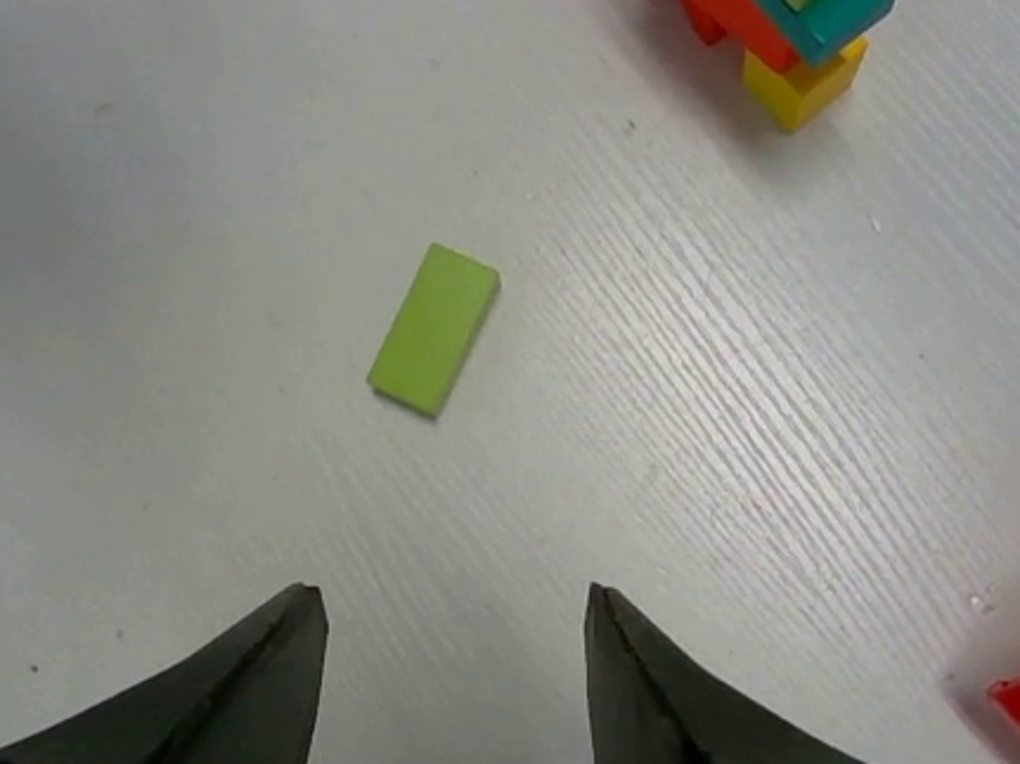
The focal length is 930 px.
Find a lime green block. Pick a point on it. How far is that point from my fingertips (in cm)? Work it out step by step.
Where the fingertips would meet: at (453, 609), depth ≈ 14.9 cm
Lime green block: at (436, 325), depth ≈ 29.7 cm
Ahead = object depth − fingertip depth = 29.7 − 14.9 = 14.8 cm
Right of the fingertips ≈ -1.2 cm
Down from the fingertips ≈ -7.5 cm
Total distance = √(ahead² + right² + down²) = √(14.8² + (-1.2)² + (-7.5)²) = 16.6 cm
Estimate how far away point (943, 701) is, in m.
0.28
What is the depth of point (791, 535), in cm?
28.6
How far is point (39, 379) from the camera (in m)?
0.33
